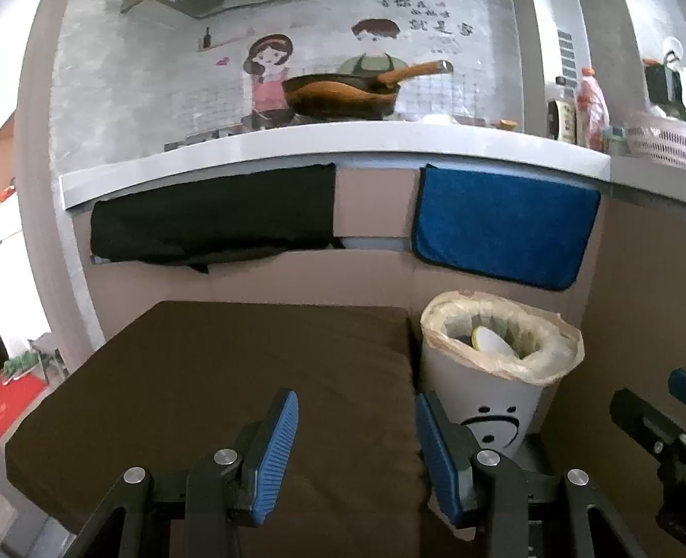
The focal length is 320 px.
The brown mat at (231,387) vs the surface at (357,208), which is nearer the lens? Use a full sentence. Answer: For the brown mat at (231,387) versus the surface at (357,208), closer to the camera is the brown mat at (231,387).
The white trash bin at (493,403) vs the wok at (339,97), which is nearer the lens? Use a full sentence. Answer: For the white trash bin at (493,403) versus the wok at (339,97), closer to the camera is the white trash bin.
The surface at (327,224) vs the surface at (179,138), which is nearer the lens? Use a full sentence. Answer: For the surface at (327,224) versus the surface at (179,138), closer to the camera is the surface at (327,224).
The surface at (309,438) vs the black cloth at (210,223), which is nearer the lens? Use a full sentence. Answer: For the surface at (309,438) versus the black cloth at (210,223), closer to the camera is the surface at (309,438).
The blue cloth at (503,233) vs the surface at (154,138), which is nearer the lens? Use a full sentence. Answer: For the blue cloth at (503,233) versus the surface at (154,138), closer to the camera is the blue cloth at (503,233).
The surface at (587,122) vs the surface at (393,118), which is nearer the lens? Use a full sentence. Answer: For the surface at (587,122) versus the surface at (393,118), closer to the camera is the surface at (587,122).
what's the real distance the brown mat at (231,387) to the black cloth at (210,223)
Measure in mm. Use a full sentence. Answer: The brown mat at (231,387) and the black cloth at (210,223) sit about 345 millimetres from each other.
